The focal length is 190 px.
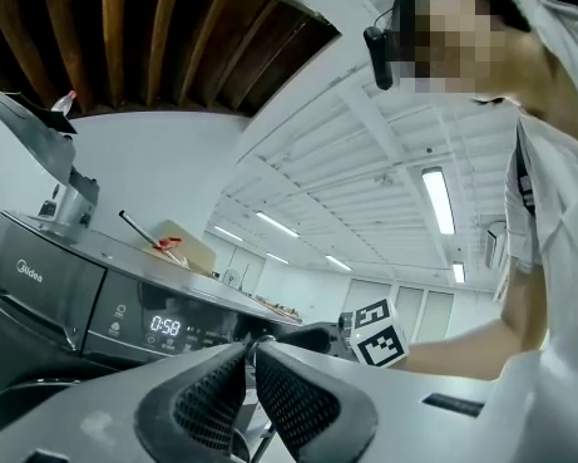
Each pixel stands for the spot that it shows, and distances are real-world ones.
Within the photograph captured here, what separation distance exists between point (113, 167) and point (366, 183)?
8.786ft

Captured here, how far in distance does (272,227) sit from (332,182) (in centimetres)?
203.2

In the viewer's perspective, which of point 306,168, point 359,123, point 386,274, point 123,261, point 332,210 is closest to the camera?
point 123,261

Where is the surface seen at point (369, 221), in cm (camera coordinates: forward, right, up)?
(320.9, 135.9, 18.1)

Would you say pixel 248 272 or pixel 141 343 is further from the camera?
pixel 248 272

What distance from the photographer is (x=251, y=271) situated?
5.023 meters

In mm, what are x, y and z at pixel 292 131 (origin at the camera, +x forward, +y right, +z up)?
(2004, 71, 1102)

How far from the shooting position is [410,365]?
208 mm

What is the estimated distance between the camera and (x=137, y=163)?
1.164 meters

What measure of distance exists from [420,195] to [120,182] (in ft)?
9.279

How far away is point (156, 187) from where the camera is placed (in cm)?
127.8

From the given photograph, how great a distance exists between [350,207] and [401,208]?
766 millimetres

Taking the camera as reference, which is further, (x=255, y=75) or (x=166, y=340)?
(x=255, y=75)

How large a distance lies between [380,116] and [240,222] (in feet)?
12.034

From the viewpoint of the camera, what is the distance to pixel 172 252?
92.7 centimetres

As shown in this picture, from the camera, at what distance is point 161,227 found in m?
1.300

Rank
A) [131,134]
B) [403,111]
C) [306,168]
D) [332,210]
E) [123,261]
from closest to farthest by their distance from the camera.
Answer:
[123,261] → [131,134] → [403,111] → [306,168] → [332,210]

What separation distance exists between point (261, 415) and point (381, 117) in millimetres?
2008

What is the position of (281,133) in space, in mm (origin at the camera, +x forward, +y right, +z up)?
(2078, -55, 1118)

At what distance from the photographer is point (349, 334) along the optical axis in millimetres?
257

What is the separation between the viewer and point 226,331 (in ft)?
0.838

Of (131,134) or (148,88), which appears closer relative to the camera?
(148,88)

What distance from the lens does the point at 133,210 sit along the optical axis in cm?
115.6
